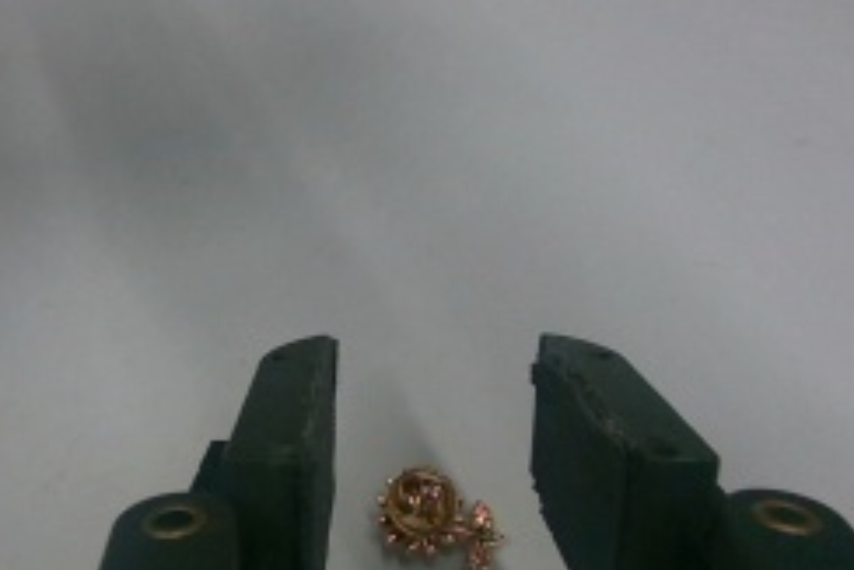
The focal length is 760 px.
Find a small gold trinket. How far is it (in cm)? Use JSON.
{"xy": [435, 519], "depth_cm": 12.9}
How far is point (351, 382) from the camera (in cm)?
14.7
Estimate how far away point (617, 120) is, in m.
0.180
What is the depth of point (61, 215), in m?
0.177
